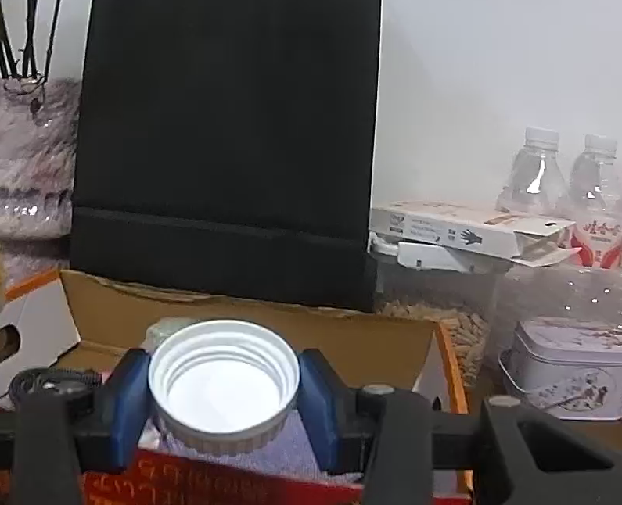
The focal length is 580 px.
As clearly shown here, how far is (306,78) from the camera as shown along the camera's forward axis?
0.423 metres

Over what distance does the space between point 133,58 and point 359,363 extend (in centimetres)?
30.7

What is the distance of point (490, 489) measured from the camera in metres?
0.079

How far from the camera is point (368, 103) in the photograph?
1.361 ft

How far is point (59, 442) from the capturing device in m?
0.074

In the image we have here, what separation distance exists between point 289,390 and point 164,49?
37.7 centimetres

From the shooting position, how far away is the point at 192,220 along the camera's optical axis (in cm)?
46.1

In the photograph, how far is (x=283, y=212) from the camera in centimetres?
44.7

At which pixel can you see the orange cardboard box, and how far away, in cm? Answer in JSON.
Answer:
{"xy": [445, 357], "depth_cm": 37.4}

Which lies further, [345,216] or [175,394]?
[345,216]

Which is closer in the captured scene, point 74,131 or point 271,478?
point 271,478

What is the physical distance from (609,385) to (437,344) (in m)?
0.161

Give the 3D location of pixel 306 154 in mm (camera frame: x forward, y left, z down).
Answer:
(435, 3, -74)

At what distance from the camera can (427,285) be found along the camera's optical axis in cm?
45.9

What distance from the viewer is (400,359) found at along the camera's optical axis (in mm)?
445

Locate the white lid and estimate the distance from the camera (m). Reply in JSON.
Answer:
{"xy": [221, 385], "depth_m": 0.138}

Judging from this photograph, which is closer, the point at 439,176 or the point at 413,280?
the point at 413,280

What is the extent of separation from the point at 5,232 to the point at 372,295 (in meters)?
0.323

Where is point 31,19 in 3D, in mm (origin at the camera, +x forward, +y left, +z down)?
(418, 230, -196)
